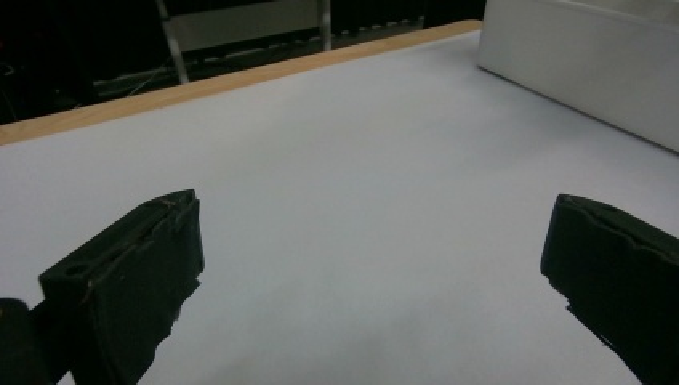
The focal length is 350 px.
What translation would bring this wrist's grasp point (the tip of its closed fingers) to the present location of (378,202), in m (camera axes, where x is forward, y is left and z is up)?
(0.147, -0.020, 0.000)

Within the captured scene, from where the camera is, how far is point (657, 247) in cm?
6.2

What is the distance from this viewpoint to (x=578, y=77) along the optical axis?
0.344 metres

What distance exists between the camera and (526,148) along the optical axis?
0.311m

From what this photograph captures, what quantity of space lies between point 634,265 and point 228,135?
319 mm

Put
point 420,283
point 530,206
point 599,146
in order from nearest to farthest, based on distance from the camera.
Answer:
point 420,283 < point 530,206 < point 599,146

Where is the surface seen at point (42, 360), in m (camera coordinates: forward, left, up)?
(0.048, 0.041, -0.023)

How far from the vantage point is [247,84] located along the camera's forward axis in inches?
17.29

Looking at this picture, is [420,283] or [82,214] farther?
[82,214]

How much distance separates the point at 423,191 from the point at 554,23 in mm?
235

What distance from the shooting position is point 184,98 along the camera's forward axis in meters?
0.402

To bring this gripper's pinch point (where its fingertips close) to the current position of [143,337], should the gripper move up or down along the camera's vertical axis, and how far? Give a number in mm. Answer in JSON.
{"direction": "down", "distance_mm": 20}

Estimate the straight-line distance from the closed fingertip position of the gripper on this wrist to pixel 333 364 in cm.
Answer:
9.8

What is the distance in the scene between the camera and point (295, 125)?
0.342 meters

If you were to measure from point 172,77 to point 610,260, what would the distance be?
85.48 inches

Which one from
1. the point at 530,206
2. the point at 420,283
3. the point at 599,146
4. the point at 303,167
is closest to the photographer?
the point at 420,283

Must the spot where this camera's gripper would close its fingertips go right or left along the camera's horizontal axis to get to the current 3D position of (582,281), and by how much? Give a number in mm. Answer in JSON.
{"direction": "right", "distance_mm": 44}

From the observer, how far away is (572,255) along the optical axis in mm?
79

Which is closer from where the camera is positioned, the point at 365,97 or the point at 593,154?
the point at 593,154

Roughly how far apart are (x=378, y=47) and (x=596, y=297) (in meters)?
0.538

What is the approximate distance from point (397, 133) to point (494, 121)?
102mm

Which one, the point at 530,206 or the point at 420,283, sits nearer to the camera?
the point at 420,283

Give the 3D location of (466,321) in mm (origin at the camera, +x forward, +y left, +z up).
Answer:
(189, -70, -70)

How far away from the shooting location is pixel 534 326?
18.7cm

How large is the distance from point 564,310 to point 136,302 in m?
0.214

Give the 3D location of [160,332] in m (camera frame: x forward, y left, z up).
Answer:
(0.072, 0.037, -0.029)

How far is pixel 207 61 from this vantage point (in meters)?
2.032
